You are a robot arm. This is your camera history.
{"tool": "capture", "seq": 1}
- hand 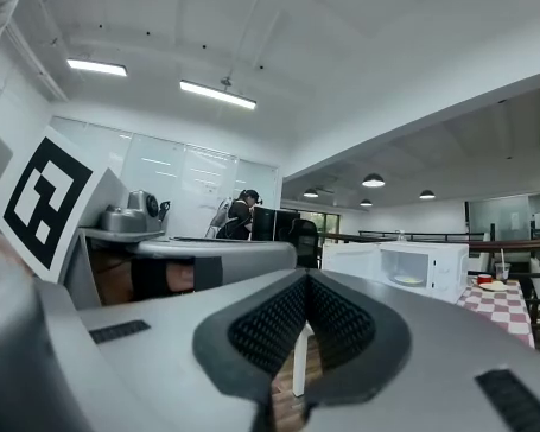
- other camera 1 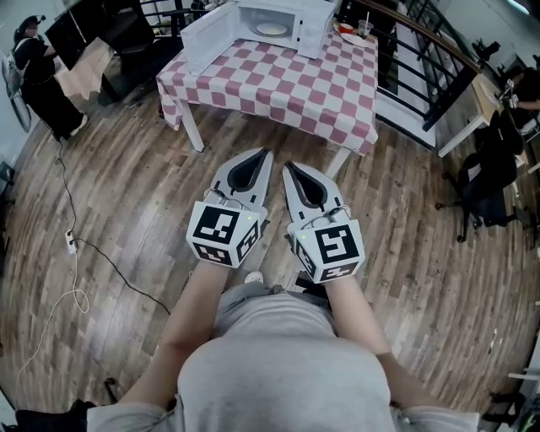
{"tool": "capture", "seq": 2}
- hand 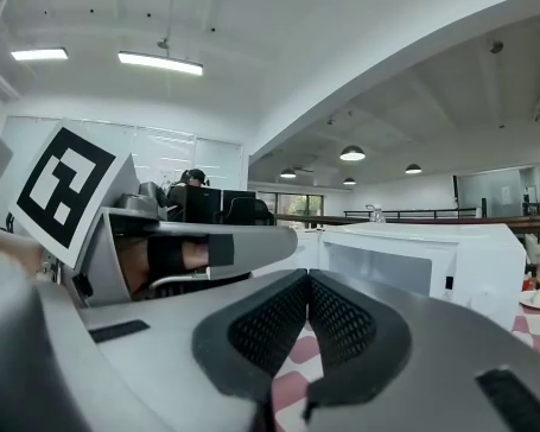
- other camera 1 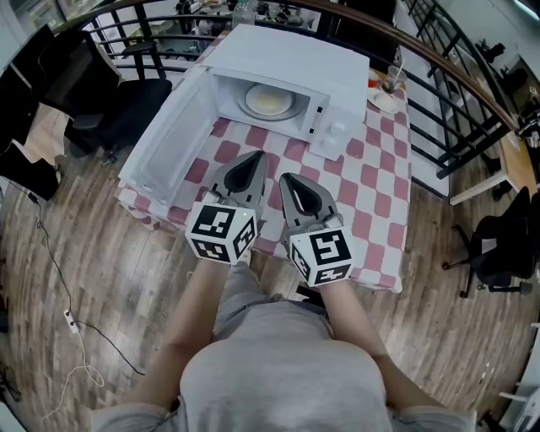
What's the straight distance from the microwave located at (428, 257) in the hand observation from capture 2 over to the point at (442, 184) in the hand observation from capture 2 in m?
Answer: My estimate is 5.90 m.
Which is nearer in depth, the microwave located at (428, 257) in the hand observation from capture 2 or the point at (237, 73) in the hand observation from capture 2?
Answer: I'd say the microwave located at (428, 257) in the hand observation from capture 2.
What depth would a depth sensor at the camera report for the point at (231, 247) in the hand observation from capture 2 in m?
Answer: About 0.12 m from the camera.
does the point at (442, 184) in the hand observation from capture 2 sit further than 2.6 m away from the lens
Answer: Yes.
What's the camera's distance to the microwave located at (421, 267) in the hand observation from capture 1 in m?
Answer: It's about 0.83 m away.
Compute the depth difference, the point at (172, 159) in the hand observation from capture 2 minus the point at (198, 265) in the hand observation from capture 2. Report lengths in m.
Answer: 2.99 m farther.
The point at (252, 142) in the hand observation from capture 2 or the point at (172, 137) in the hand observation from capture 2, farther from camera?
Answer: the point at (252, 142) in the hand observation from capture 2
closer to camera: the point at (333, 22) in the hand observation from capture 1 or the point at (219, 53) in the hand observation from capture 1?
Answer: The point at (333, 22) in the hand observation from capture 1, it seems.
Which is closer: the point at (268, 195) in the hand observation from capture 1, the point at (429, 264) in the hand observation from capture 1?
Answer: Going with the point at (429, 264) in the hand observation from capture 1.
